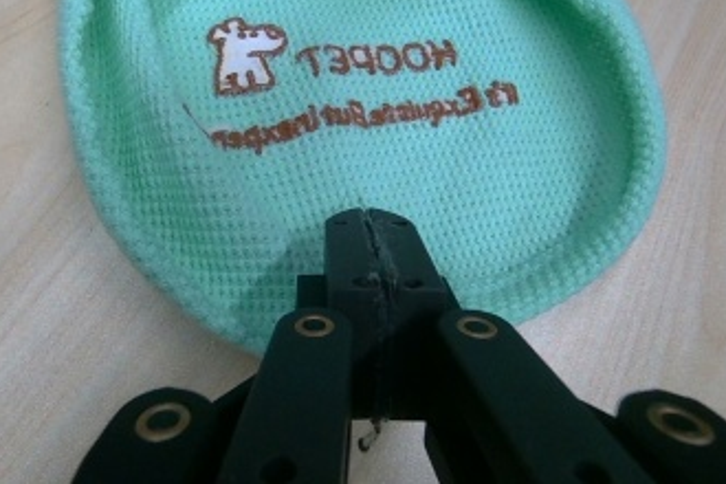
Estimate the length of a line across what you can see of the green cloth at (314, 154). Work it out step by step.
Actual size ≈ 15.0 cm
Edge pixels: (78, 154), (663, 154)
Size in pixels = 663 - 78 = 585 px
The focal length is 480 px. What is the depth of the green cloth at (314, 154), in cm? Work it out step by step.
Distance = focal length * actual size / size in pixels = 480 * 15.0 / 585 = 12.3 cm
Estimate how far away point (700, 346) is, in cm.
11.8
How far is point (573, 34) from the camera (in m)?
0.137
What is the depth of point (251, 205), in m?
0.095
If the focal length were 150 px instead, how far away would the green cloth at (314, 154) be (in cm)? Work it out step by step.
Distance = focal length * actual size / size in pixels = 150 * 15.0 / 585 = 3.8 cm
